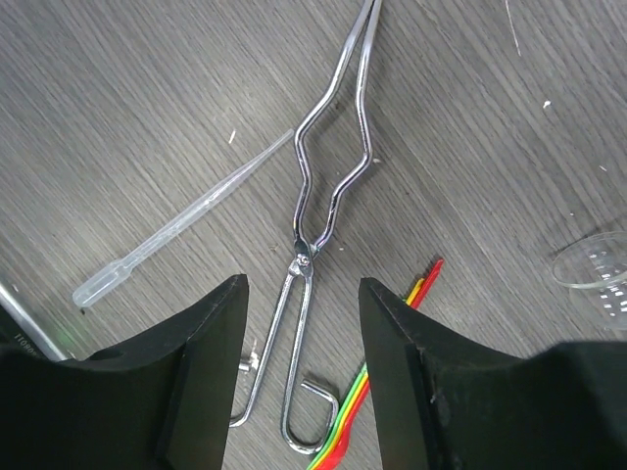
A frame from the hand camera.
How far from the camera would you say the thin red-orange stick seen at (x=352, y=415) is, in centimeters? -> About 20.8 cm
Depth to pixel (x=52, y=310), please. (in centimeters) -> About 22.9 cm
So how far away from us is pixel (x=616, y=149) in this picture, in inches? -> About 6.2 in
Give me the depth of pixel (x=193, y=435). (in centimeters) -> About 8.0 cm
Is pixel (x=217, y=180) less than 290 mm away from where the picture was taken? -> Yes
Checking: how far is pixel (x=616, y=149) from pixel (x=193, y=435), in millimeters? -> About 188 mm
